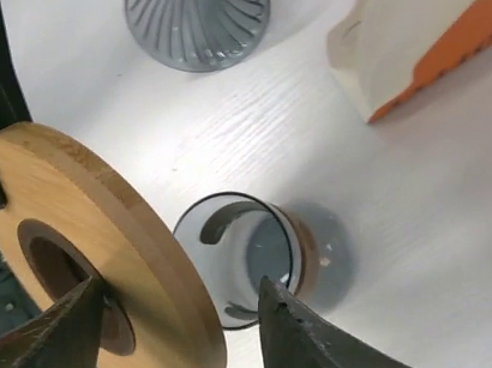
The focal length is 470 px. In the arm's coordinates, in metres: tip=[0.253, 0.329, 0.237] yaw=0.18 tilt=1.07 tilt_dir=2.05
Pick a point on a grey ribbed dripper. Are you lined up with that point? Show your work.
Grey ribbed dripper: pixel (197, 0)
Where the gripper would land if it went straight down: (181, 289)
Gap right in the picture ≈ -0.098 m, ignoring height (the point only appears right of the landing spot because of the viewpoint)
Gap up in the picture ≈ 0.242 m
Picture right, in the arm's axes = (cos(yaw), sin(yaw)) = (cos(0.18), sin(0.18)) = (0.984, 0.179)
Picture up, in the arm's axes = (-sin(yaw), cos(yaw)) = (-0.179, 0.984)
Move = gap right * picture right + gap up * picture up = -0.098 * (0.984, 0.179) + 0.242 * (-0.179, 0.984) = (-0.140, 0.221) m
New position = tip + move = (0.253, 0.329) + (-0.140, 0.221) = (0.113, 0.550) m
Distance to move = sqrt((-0.140)^2 + 0.221^2) = 0.262 m
Lined up (within 0.02 m)? 0.262 >= 0.02, so no
